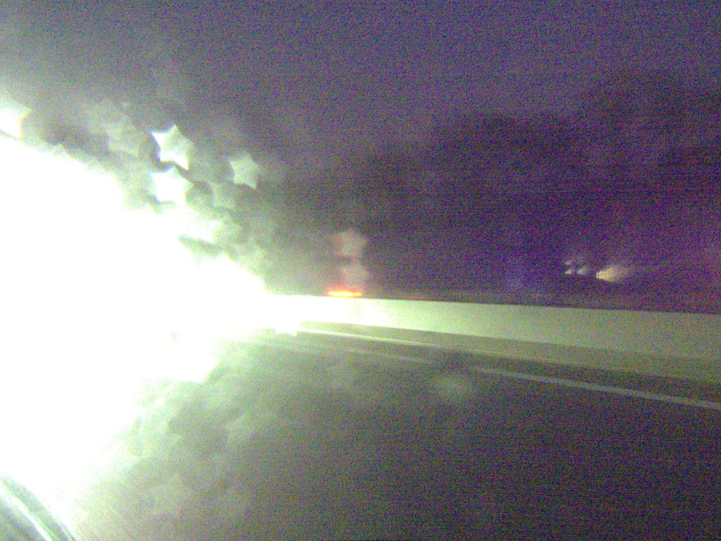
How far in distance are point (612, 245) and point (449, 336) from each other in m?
29.1

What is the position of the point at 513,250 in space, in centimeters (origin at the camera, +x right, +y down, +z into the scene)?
(1372, -173, 3961)

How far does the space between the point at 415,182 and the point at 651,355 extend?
155 ft

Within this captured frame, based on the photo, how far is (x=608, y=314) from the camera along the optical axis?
268 inches

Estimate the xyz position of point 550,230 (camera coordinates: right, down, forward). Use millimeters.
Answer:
(16581, -3366, 38414)

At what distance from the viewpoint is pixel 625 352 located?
659 centimetres

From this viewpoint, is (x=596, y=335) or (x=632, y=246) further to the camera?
(x=632, y=246)

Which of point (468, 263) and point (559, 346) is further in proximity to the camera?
point (468, 263)

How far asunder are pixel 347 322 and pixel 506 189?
40984 millimetres

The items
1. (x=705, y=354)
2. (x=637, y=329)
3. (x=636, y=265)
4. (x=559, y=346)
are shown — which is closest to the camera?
(x=705, y=354)

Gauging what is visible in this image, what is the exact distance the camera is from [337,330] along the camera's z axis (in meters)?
10.8

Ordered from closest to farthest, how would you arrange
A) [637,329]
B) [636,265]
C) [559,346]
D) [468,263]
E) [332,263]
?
1. [637,329]
2. [559,346]
3. [636,265]
4. [468,263]
5. [332,263]

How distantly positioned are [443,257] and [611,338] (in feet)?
135

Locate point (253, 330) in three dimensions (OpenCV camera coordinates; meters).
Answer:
(-3.02, 1.64, 12.88)

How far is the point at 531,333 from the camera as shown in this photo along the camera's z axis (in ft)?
24.9

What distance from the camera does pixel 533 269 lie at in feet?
104

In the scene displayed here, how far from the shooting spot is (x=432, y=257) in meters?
47.3

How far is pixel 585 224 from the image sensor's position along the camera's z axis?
36.9 meters

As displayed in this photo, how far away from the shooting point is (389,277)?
47865mm

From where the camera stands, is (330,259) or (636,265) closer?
(636,265)

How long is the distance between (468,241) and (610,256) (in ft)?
40.9

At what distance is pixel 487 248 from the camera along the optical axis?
131 feet

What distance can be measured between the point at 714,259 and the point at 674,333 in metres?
27.3
